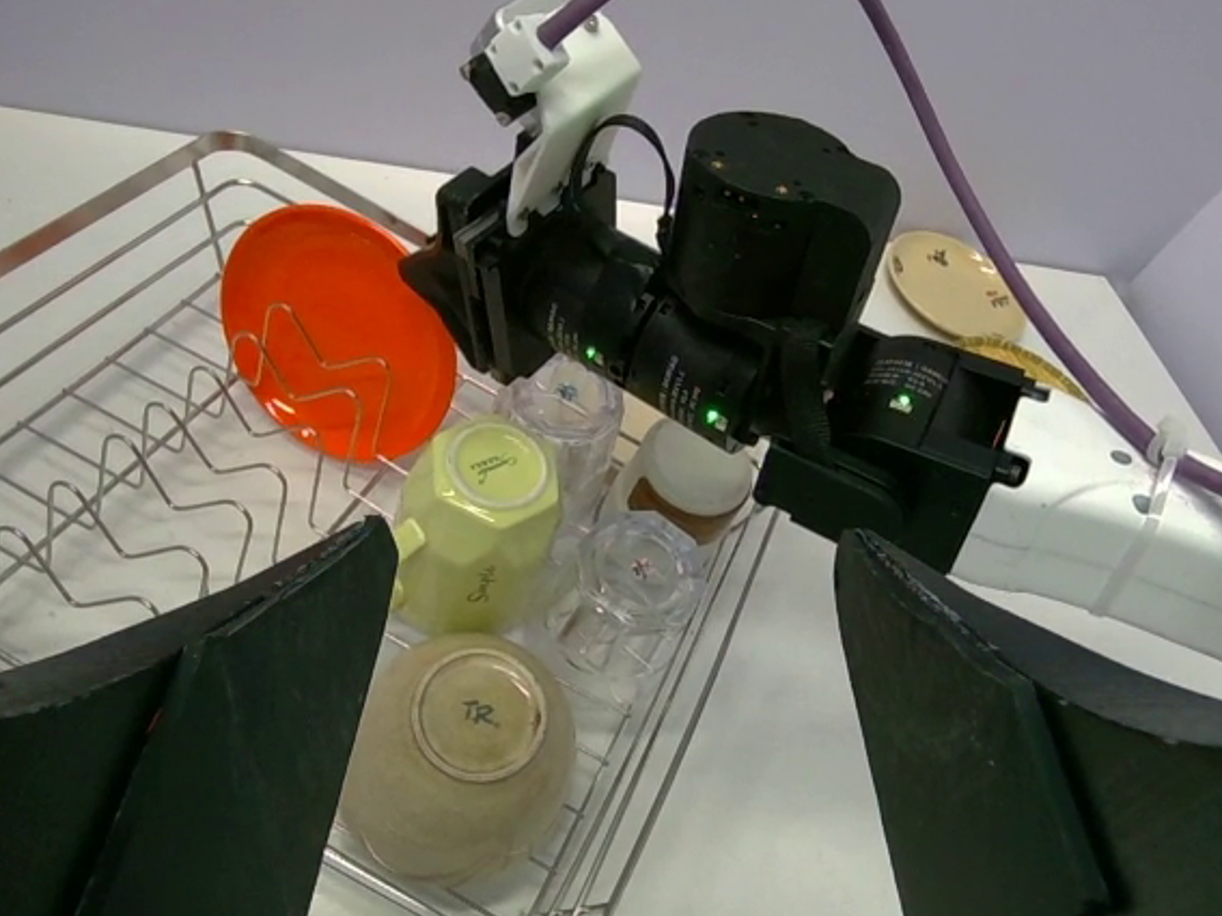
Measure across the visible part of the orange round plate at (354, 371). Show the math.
Real span ≈ 15.1 cm
Opposite edges: (273, 211), (395, 456)
Span in pixels = √((395 - 273)² + (456 - 211)²) = 274 px
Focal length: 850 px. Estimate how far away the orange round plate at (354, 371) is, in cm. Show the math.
Depth = focal length × real span / span in pixels = 850 × 15.1 / 274 = 46.8 cm
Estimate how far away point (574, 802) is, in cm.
44.5
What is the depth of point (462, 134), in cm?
69.0
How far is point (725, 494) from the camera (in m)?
0.454
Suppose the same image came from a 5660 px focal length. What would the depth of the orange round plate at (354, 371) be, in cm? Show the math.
Depth = focal length × real span / span in pixels = 5660 × 15.1 / 274 = 311.9 cm
